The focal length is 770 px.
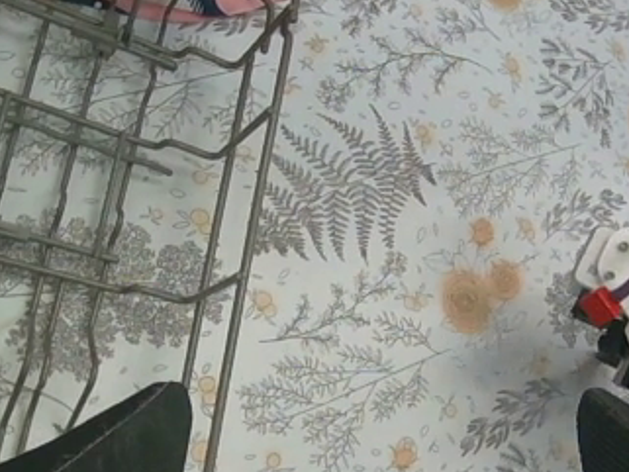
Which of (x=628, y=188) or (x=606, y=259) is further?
(x=628, y=188)

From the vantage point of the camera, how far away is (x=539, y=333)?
1.819ft

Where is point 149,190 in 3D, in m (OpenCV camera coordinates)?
(-0.091, -0.024, 0.442)

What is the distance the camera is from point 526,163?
1.938ft

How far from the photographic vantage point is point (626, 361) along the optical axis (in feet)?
1.46

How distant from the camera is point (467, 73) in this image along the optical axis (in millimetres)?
582

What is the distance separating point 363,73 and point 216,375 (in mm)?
233

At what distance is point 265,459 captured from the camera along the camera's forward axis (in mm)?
433

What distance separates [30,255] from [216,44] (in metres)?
0.17

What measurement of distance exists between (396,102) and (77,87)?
21.4 cm

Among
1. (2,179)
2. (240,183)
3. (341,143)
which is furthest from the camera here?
(341,143)

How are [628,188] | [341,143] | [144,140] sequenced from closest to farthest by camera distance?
[144,140]
[341,143]
[628,188]

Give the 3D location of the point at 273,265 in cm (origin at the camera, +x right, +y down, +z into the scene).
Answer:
(-2.4, 1.8, 46.7)

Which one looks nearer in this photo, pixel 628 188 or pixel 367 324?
pixel 367 324

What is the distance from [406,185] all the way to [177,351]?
0.20m

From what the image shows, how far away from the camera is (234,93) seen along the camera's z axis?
485 millimetres

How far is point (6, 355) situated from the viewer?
0.39 metres

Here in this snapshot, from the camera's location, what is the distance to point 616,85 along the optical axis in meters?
0.67

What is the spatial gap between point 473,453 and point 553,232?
7.46 inches

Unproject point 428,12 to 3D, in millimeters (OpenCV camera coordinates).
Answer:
(85, -164, 578)

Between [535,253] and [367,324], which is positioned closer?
[367,324]

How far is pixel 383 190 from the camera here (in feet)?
1.70

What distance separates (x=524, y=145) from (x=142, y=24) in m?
0.30
